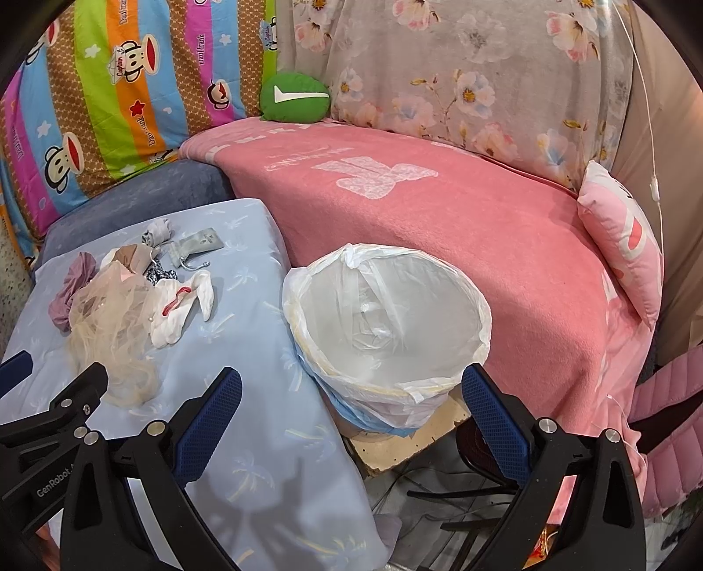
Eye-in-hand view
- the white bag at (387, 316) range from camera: 0.475 meters
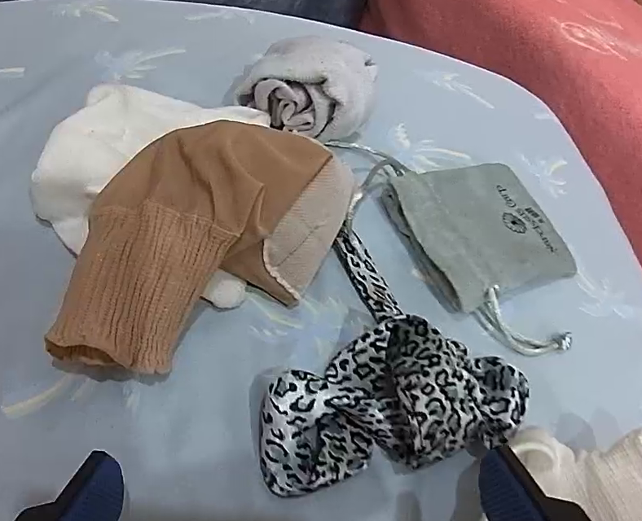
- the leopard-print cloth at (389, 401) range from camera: 0.155 meters
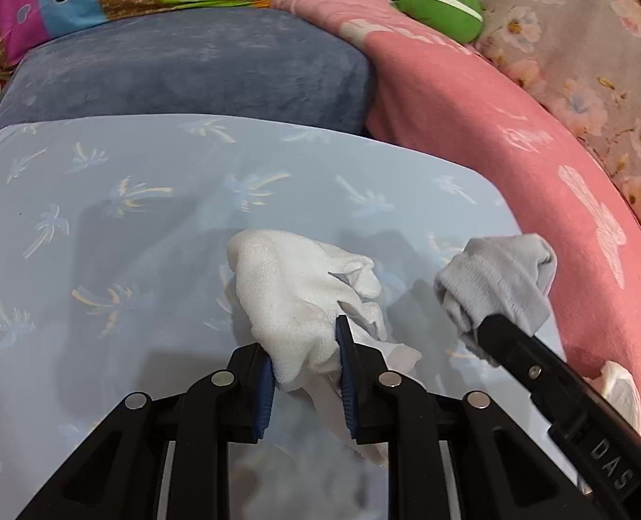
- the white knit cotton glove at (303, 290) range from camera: 0.114 meters
